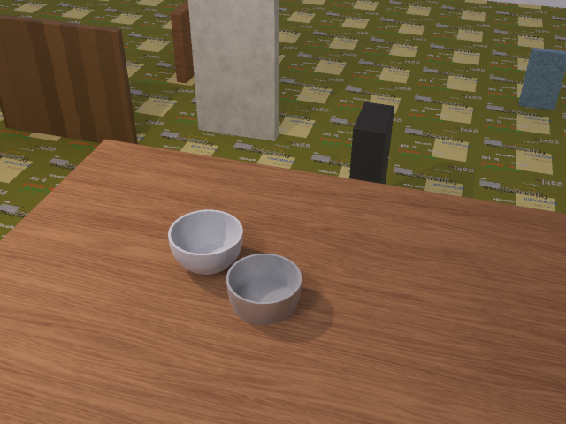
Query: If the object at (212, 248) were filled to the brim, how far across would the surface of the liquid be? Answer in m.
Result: 0.124
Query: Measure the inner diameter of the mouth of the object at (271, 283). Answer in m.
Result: 0.119
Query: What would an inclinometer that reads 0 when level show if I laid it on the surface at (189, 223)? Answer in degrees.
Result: 83
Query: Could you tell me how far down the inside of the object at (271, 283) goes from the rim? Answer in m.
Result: 0.052
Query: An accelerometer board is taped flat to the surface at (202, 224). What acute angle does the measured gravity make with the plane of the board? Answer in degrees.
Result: 13
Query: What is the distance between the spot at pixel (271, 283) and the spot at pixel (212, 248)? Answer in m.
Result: 0.145
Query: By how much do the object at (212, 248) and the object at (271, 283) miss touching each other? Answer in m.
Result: 0.020
